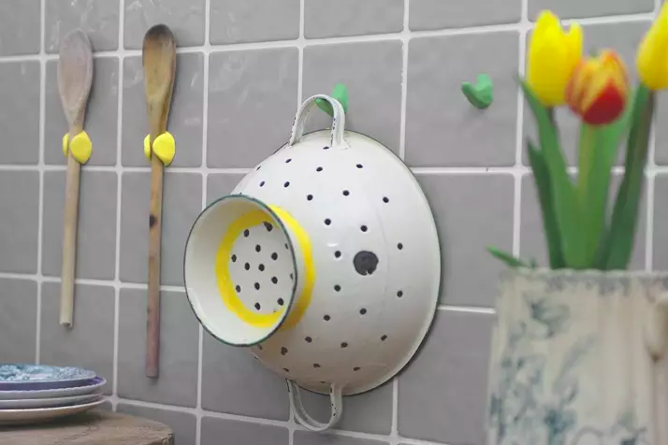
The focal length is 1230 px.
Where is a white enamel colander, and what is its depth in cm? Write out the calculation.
Location: (319, 264)
Endpoints: (316, 429), (325, 95)
Size in the image = √((325 - 316)² + (429 - 95)²) = 334 px
Real size ≈ 26.0 cm
Depth = focal length × real size / size in the image = 1230 × 26.0 / 334 = 95.7 cm
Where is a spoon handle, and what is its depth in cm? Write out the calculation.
Location: (153, 269)
Endpoints: (152, 376), (153, 136)
Size in the image = √((153 - 152)² + (376 - 136)²) = 240 px
Real size ≈ 21.4 cm
Depth = focal length × real size / size in the image = 1230 × 21.4 / 240 = 109.7 cm
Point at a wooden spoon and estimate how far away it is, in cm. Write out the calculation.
Location: (156, 122)
Endpoints: (153, 375), (159, 24)
Size in the image = √((159 - 153)² + (375 - 24)²) = 351 px
Real size ≈ 31.3 cm
Depth = focal length × real size / size in the image = 1230 × 31.3 / 351 = 109.7 cm
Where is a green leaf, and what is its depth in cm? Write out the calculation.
Location: (559, 185)
Endpoints: (520, 78), (580, 267)
Size in the image = √((580 - 520)² + (267 - 78)²) = 198 px
Real size ≈ 12.3 cm
Depth = focal length × real size / size in the image = 1230 × 12.3 / 198 = 76.4 cm
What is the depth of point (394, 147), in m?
1.006
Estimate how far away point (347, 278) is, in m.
0.926
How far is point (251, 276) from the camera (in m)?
0.962
